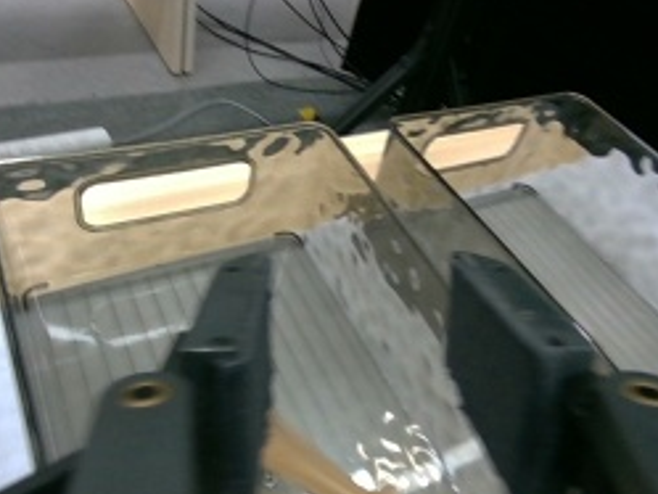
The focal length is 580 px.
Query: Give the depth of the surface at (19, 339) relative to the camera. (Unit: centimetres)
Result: The z-distance from the camera to the surface at (19, 339) is 17.1 cm.
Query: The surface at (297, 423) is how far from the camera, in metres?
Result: Seen from the camera, the surface at (297, 423) lies at a depth of 0.251 m.
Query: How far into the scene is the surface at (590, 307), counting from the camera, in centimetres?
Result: Measured from the camera, the surface at (590, 307) is 34.8 cm away.
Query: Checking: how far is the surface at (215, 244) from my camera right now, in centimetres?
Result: In camera coordinates, the surface at (215, 244) has a depth of 30.7 cm.
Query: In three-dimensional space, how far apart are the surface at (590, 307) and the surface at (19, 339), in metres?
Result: As the crow flies, the surface at (590, 307) to the surface at (19, 339) is 0.307 m.
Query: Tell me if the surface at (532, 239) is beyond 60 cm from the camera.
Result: no
